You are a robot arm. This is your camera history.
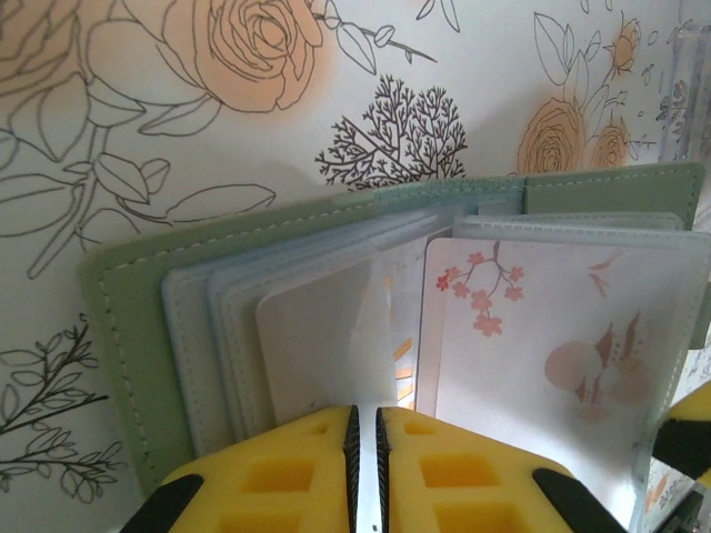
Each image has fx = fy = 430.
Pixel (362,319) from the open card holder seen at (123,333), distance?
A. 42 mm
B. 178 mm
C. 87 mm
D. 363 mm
A.
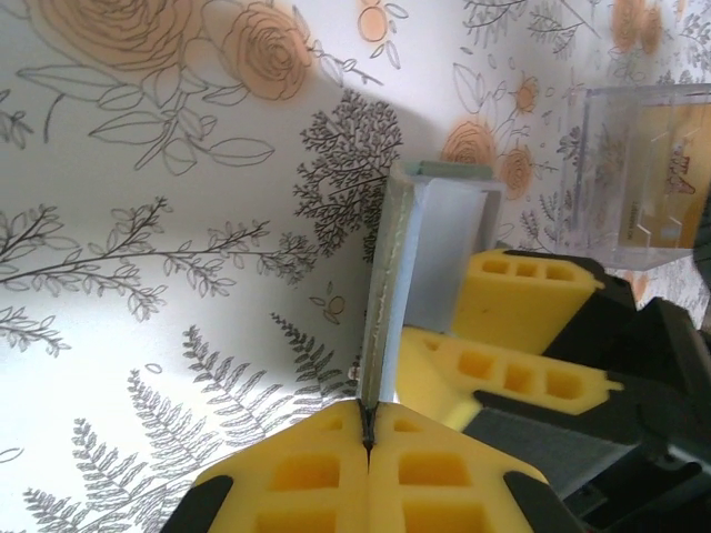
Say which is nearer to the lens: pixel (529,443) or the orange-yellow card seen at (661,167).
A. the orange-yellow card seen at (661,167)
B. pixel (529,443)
B.
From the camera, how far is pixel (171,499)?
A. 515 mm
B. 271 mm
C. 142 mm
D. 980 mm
C.
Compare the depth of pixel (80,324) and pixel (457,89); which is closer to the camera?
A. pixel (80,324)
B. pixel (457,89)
A.
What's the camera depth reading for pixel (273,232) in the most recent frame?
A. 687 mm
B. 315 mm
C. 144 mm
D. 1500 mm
C.
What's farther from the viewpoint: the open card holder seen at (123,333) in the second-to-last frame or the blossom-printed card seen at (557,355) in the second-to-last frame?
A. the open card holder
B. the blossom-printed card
B.
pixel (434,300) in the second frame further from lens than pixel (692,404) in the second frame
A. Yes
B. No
A.
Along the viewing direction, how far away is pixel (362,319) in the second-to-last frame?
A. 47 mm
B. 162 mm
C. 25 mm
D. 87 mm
D.
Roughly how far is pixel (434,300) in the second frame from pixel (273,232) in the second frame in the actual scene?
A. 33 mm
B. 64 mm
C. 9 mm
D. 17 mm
B.
